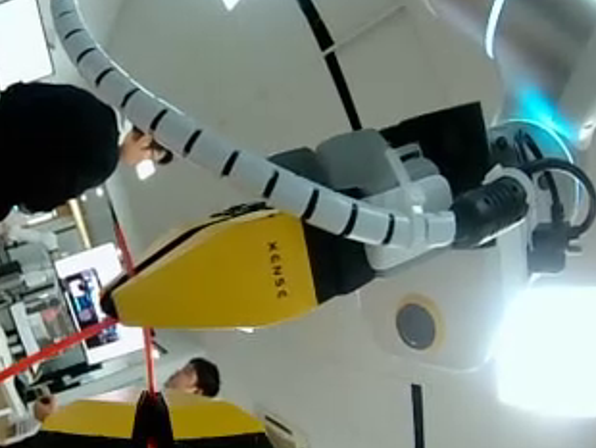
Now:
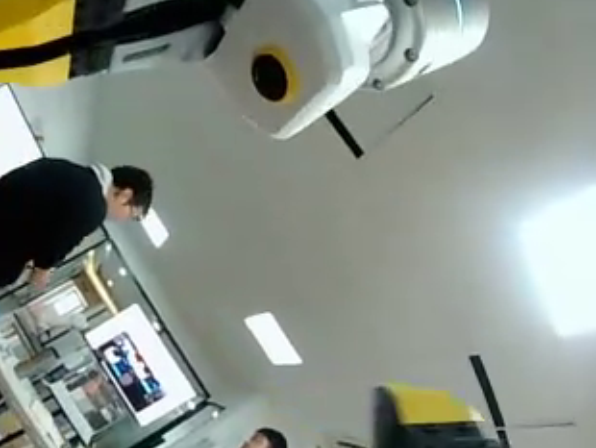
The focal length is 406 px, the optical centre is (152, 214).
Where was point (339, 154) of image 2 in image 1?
hidden
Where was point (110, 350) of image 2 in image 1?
[76, 283]
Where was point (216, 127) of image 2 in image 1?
[232, 86]
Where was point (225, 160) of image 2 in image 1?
[233, 120]
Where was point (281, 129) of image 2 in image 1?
[392, 356]
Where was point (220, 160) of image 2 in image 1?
[227, 118]
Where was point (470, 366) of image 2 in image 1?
[409, 393]
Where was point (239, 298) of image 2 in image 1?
hidden
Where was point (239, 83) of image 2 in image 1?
[377, 301]
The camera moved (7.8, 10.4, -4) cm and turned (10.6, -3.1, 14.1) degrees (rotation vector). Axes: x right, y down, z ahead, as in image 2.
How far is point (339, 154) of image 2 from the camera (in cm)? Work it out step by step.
Same point in image 1: hidden, so can't triangulate
Estimated depth ≈ 195.7 cm
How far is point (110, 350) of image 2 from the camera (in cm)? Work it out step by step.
Same point in image 1: (76, 283)
Lens distortion: too large to triangulate
Estimated depth ≈ 209.4 cm
